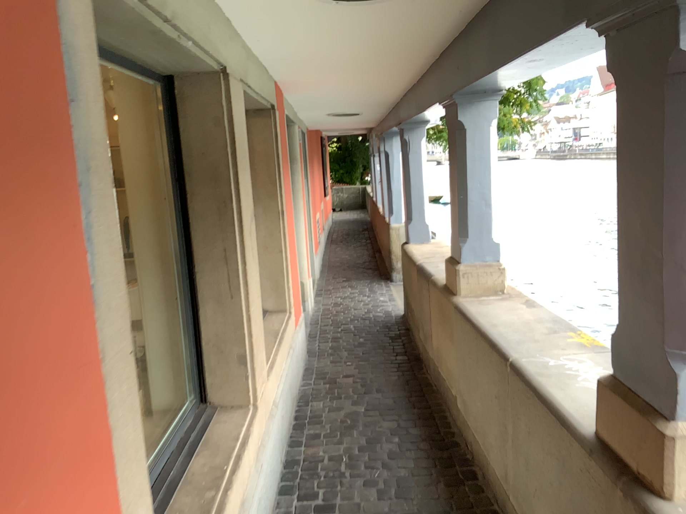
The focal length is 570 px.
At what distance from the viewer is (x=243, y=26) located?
2.45 metres

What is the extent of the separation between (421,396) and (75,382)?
119 inches

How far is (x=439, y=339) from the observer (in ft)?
12.2

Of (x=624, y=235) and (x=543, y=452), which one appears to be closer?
(x=624, y=235)

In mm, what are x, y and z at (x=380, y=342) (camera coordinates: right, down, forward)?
(364, 719, 4828)

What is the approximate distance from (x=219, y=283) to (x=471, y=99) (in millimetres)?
1764

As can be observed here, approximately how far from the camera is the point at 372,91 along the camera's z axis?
14.9ft

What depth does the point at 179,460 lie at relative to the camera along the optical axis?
1.95 metres

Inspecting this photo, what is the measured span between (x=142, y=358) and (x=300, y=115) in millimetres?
3057

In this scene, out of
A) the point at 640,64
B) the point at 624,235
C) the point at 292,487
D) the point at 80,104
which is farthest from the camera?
the point at 292,487

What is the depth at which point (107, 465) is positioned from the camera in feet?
3.14

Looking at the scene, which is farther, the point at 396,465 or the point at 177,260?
the point at 396,465

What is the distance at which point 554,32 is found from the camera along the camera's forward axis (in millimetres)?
1709

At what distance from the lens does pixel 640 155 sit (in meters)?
1.32

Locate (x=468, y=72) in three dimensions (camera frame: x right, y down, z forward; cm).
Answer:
(64, -90, 279)

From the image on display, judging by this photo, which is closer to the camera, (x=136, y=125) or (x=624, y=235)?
(x=624, y=235)

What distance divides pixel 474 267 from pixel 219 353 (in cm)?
158

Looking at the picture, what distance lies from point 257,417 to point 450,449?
3.61 feet

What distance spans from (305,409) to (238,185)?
175cm

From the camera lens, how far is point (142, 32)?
1.55 metres

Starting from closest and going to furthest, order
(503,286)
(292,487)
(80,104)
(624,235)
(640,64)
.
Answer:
(80,104) → (640,64) → (624,235) → (292,487) → (503,286)

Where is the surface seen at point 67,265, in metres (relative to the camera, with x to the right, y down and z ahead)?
(-0.40, 0.01, 0.86)

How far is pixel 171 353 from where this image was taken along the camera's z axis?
8.03 feet
